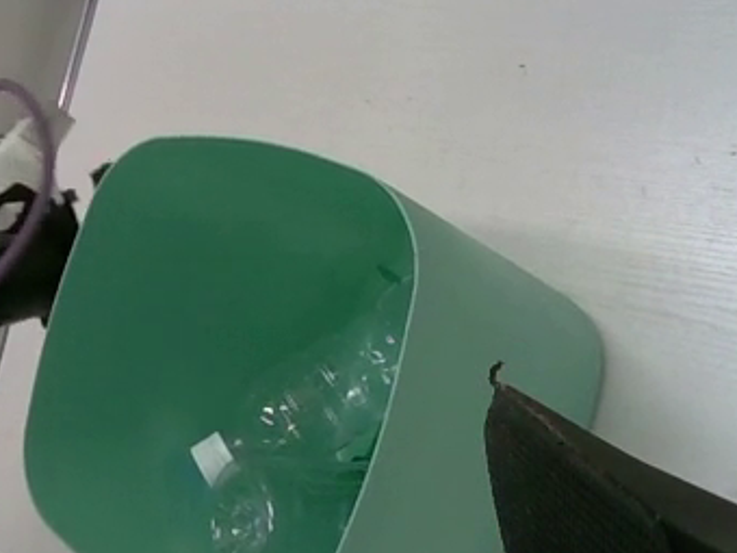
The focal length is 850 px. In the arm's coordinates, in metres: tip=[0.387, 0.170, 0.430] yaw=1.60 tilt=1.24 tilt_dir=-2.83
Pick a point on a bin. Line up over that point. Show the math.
Bin: pixel (154, 315)
Where the gripper would land: (735, 479)
Error right in the picture ≈ -0.246 m
Error up in the picture ≈ 0.090 m
Picture right, in the arm's axes = (cos(yaw), sin(yaw)) = (cos(1.60), sin(1.60)) = (-0.029, 1.000)
Picture up, in the arm's axes = (-sin(yaw), cos(yaw)) = (-1.000, -0.029)
Move = error right · picture right + error up · picture up = -0.246 · (-0.029, 1.000) + 0.090 · (-1.000, -0.029) = (-0.083, -0.249) m
Goal = tip + move = (0.387, 0.170) + (-0.083, -0.249) = (0.304, -0.079) m
Length of the move = √((-0.083)² + (-0.249)²) = 0.262 m
Already lined up (within 0.02 m)? 0.262 ≥ 0.02, so no
